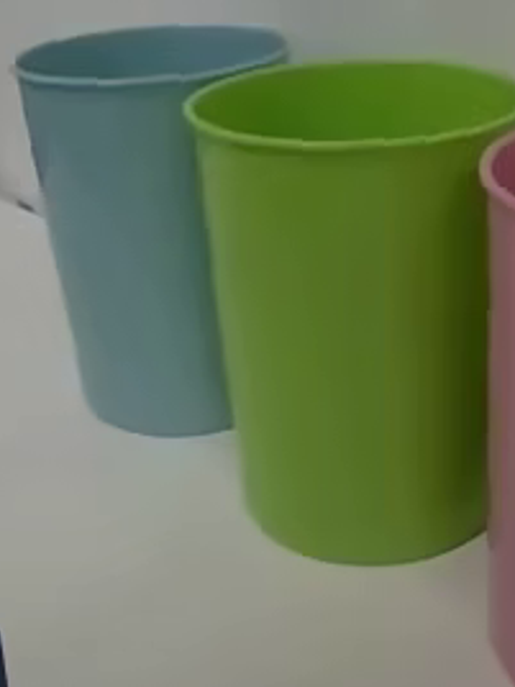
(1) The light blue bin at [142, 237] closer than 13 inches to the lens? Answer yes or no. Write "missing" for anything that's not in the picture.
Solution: no
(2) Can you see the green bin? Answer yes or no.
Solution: yes
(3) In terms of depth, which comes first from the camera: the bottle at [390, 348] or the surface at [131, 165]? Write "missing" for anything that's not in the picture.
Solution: missing
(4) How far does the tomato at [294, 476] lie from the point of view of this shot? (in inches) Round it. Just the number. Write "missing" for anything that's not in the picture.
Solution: missing
